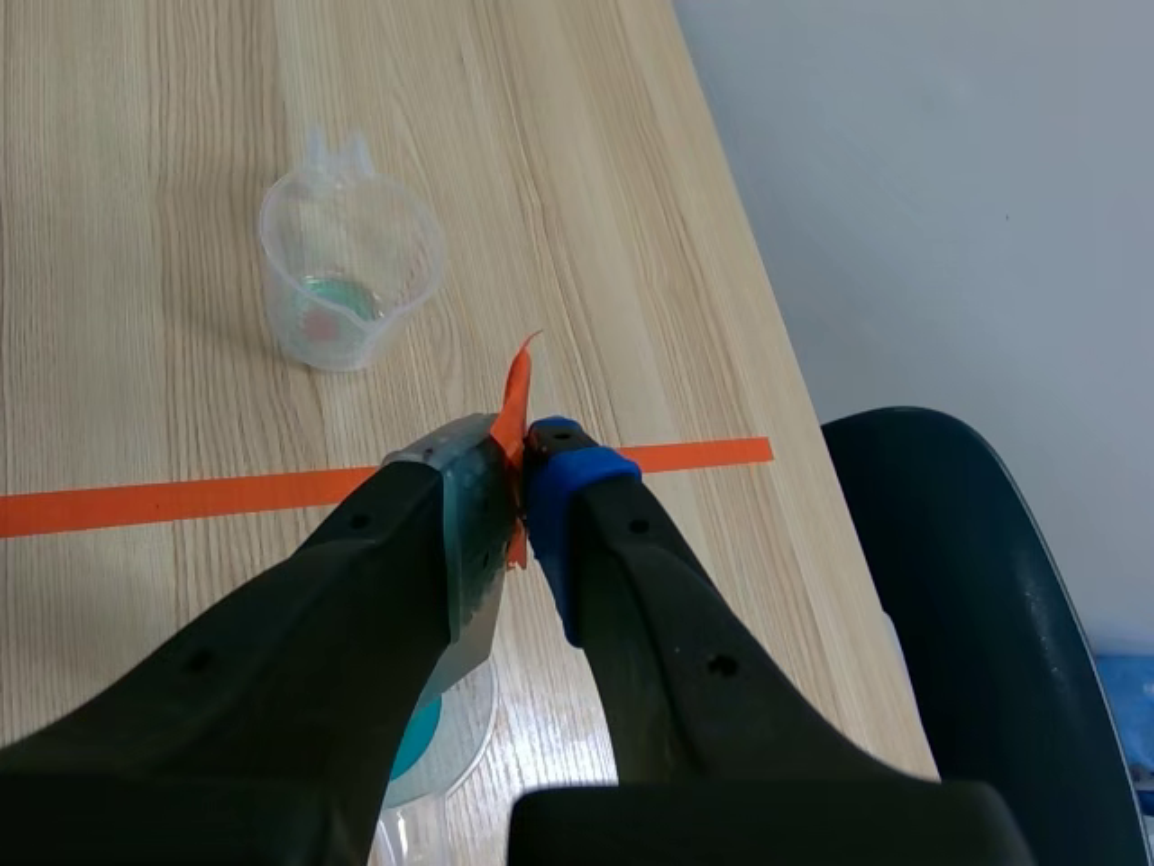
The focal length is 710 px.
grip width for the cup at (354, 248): 9.2 cm
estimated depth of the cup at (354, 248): 45.8 cm
